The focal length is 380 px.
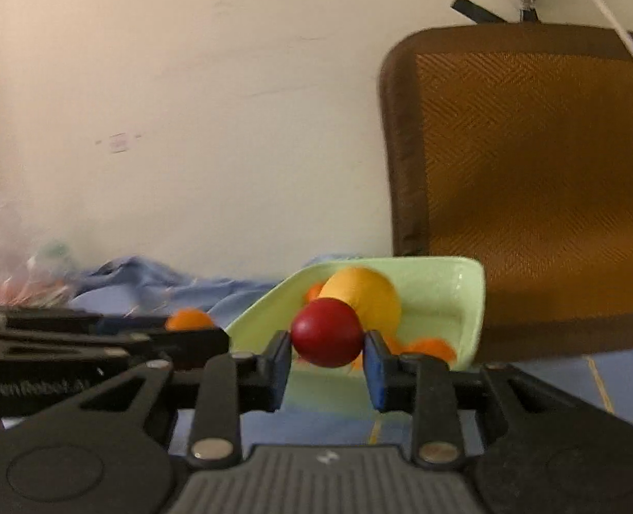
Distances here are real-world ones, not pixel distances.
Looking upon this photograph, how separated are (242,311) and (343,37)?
0.311 meters

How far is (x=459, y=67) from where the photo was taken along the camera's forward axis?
30.1cm

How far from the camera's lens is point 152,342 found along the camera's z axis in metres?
0.119

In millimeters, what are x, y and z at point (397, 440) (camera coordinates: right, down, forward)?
(48, 110, 207)

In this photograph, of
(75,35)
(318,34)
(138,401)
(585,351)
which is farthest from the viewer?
(75,35)

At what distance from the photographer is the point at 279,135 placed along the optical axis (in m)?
0.396

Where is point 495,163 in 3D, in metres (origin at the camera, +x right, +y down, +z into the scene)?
(0.169, -0.088, 0.328)

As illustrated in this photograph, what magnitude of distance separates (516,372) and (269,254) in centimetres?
38.8

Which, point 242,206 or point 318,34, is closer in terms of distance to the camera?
point 318,34

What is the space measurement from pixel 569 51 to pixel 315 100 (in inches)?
10.42

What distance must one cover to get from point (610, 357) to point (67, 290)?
2.104ft

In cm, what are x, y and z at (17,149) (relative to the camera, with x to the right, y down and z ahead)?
(-52.3, -18.4, 50.0)

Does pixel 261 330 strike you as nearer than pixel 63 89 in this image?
Yes

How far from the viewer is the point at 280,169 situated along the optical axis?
41.1 cm

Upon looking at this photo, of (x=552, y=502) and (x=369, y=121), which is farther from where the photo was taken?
(x=369, y=121)

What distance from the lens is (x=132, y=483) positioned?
0.149ft

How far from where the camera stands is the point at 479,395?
8.3 centimetres

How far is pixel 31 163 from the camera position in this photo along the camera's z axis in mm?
502

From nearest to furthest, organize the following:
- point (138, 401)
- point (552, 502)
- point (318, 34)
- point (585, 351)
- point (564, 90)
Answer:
point (552, 502)
point (138, 401)
point (585, 351)
point (564, 90)
point (318, 34)

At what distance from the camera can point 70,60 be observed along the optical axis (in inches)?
16.47

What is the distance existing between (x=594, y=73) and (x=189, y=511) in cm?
41.8

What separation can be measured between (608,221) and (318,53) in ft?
1.150

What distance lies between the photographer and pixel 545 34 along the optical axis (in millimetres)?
268
